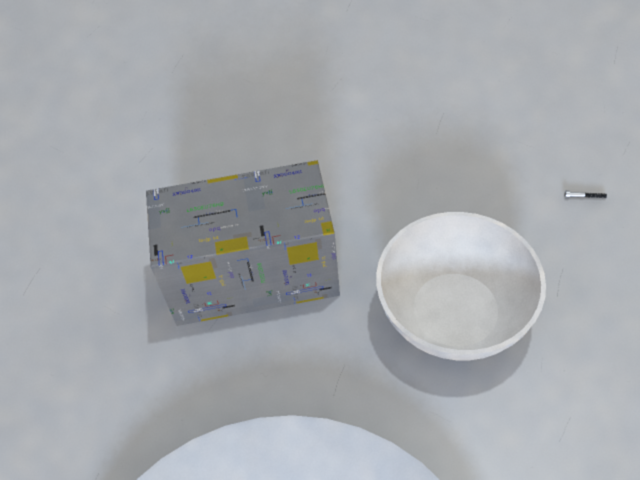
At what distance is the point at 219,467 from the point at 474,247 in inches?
9.09

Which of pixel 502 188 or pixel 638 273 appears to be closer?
pixel 638 273

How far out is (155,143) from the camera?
2.194 feet

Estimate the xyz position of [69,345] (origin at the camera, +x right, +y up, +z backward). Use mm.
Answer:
(-178, -75, -563)

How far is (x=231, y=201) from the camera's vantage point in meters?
0.527

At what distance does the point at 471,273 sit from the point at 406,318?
0.203ft

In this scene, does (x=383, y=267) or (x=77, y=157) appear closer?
(x=383, y=267)

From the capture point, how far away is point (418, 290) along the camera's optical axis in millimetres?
564

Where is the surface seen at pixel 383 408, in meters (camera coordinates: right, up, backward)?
(0.042, -0.111, -0.521)

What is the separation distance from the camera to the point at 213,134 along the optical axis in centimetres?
67.0

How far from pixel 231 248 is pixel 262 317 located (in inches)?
3.16

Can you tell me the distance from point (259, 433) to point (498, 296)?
192 mm

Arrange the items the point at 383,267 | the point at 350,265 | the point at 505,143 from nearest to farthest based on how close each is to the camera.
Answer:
the point at 383,267
the point at 350,265
the point at 505,143

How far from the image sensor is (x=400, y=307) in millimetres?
547

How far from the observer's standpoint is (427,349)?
1.639 feet

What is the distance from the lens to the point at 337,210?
2.021ft

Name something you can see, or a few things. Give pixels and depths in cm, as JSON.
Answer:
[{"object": "box", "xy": [243, 243], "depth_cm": 50.7}]

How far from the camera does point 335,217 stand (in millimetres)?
612
